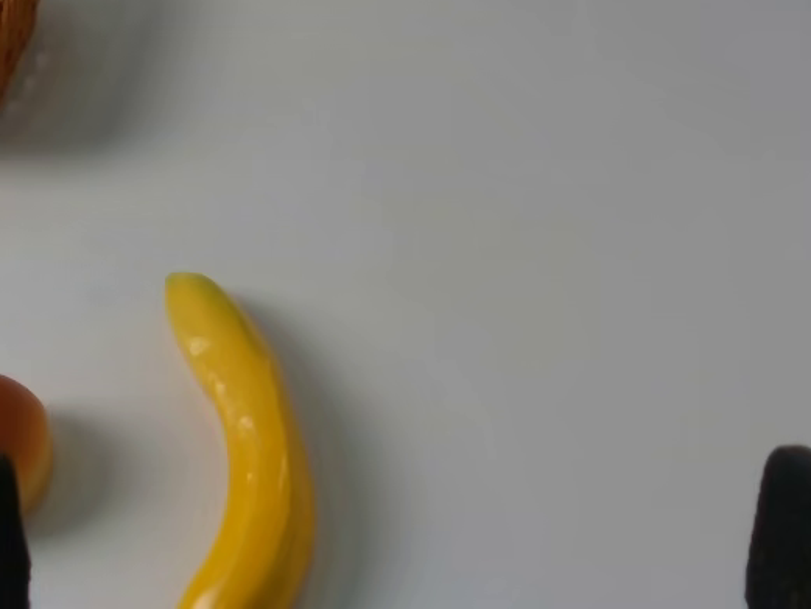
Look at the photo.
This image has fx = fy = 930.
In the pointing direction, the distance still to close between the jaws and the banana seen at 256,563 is 17cm.
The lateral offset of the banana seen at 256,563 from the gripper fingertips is 4cm to the left.
